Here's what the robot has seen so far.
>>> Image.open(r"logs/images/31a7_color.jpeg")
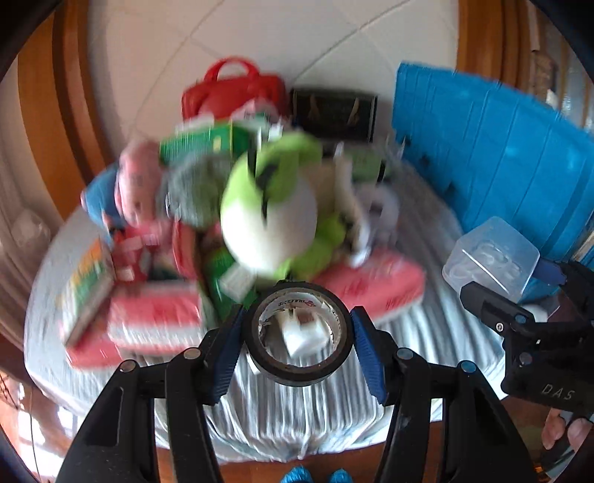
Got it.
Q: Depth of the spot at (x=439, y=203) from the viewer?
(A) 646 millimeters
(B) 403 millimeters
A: B
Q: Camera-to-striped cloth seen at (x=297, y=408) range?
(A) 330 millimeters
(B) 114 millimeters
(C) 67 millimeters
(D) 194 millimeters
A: D
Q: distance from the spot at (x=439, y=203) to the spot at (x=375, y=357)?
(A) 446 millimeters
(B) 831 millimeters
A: A
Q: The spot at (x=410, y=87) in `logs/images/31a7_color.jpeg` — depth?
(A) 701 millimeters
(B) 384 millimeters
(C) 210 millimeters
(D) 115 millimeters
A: B
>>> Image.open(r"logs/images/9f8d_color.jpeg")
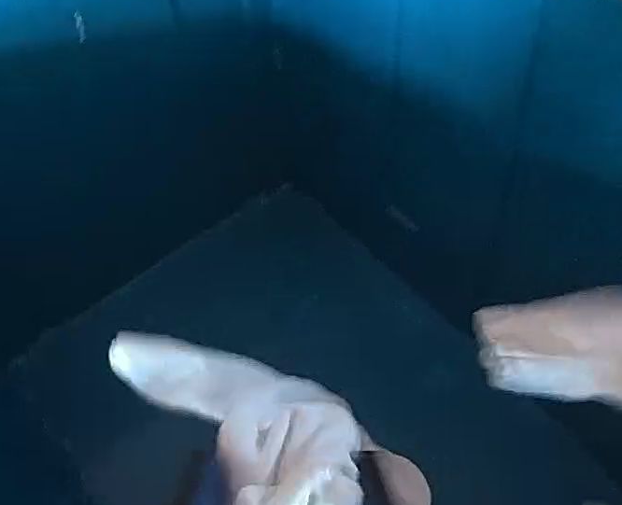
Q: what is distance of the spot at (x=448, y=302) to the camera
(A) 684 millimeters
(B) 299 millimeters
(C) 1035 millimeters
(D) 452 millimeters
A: D
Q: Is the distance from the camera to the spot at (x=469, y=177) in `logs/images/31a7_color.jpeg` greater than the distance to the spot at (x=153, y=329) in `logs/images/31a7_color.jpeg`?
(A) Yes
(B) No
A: A
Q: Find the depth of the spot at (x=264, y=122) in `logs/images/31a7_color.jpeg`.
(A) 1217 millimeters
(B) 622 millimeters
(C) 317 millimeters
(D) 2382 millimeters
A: C
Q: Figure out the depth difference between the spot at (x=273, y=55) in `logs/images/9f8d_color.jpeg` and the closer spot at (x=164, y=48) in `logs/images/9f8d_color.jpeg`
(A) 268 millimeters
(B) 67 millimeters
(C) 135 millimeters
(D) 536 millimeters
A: B
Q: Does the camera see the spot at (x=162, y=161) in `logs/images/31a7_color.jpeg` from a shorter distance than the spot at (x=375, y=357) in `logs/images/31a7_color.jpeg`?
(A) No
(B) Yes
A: A
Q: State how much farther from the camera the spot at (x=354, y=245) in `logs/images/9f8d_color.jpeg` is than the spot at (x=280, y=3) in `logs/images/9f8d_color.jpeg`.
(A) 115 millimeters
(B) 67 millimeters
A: B
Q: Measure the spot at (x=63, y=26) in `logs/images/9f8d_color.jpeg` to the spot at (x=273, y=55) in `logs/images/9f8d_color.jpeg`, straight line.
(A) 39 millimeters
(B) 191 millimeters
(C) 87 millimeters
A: B
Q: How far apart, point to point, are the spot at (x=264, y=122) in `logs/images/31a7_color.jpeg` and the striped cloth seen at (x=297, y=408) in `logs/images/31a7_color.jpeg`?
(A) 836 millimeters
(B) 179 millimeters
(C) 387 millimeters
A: C
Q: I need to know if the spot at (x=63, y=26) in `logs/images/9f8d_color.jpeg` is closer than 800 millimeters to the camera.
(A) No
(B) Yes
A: B
